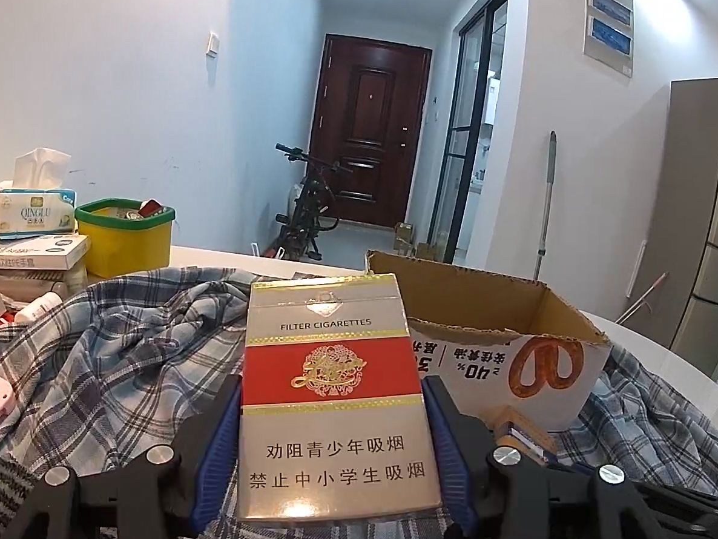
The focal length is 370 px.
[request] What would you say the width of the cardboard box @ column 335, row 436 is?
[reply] about 5.3cm
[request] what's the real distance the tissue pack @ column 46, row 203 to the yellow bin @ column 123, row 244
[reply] about 13.8cm
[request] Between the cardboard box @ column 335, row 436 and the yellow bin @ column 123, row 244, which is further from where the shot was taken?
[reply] the yellow bin
